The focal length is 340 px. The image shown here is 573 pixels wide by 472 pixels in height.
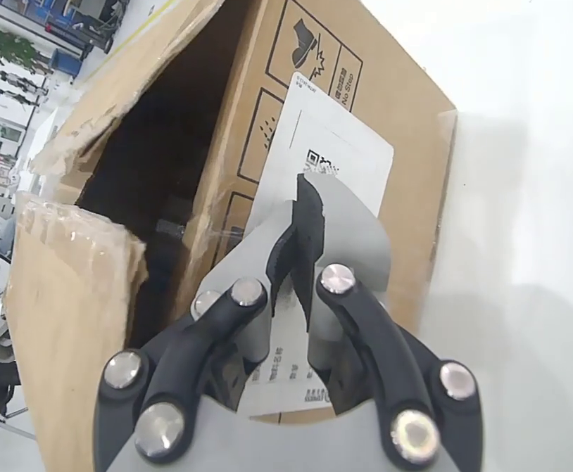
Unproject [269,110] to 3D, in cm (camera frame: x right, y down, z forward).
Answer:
(-0.7, -4.6, 12.1)

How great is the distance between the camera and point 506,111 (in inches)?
7.21

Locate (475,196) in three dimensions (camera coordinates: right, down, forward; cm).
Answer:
(10.6, -2.2, 18.5)

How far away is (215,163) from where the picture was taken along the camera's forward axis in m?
0.112

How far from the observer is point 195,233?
0.111 meters

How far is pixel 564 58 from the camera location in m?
0.163

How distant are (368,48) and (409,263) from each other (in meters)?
0.113

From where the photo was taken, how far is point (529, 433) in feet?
0.471

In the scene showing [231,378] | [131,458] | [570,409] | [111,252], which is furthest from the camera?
[570,409]

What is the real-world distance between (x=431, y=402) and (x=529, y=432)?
12.0cm

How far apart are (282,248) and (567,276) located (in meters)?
0.136

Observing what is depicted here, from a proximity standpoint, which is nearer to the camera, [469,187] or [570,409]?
[570,409]

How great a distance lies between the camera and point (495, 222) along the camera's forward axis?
0.174 meters

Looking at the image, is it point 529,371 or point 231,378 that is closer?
point 231,378

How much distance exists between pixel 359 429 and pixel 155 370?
0.132 ft

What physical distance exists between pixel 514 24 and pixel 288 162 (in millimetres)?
187

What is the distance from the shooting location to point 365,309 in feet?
0.263

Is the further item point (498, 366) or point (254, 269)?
point (498, 366)

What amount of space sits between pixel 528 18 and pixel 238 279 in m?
0.236

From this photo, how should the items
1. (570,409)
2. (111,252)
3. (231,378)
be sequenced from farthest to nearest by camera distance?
(570,409)
(111,252)
(231,378)

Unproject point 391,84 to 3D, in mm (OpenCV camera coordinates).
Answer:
(52, -77, 163)

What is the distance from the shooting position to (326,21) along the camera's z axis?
0.435ft

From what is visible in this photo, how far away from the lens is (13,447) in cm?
298.1
